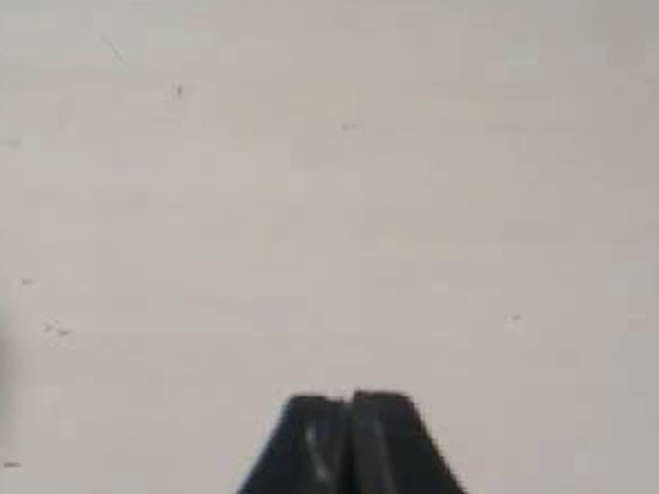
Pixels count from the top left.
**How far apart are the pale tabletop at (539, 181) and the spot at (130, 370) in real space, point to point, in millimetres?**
Approx. 194 mm.

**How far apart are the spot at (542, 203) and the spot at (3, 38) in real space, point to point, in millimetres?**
Approx. 292 mm.

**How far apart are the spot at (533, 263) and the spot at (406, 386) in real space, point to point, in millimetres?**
Approx. 84 mm.

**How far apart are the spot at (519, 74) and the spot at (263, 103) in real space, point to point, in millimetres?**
Approx. 129 mm.

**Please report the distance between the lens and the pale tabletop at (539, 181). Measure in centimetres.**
Approx. 46.6 cm.

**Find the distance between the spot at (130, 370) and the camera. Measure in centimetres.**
Approx. 37.5 cm.

